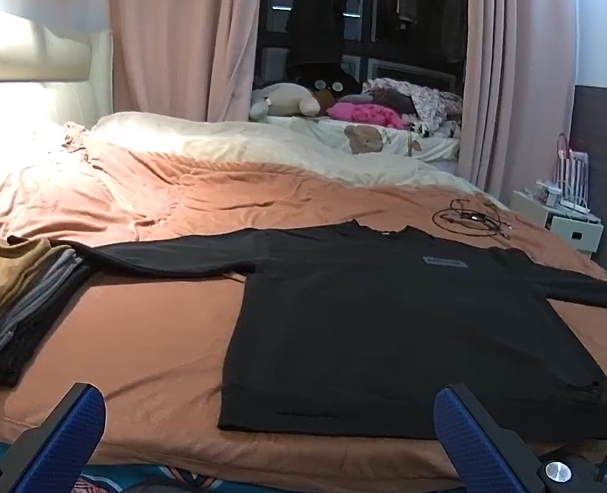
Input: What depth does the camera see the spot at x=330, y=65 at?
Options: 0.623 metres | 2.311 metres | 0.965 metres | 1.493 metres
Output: 2.311 metres
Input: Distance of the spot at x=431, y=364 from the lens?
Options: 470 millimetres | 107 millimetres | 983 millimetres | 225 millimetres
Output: 470 millimetres
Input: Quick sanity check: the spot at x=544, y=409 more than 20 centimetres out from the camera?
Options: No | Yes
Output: Yes
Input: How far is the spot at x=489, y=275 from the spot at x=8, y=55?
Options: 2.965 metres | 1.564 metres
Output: 1.564 metres
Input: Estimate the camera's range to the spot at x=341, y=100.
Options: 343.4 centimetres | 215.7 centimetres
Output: 215.7 centimetres
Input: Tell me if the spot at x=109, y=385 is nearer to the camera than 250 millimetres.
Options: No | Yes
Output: No
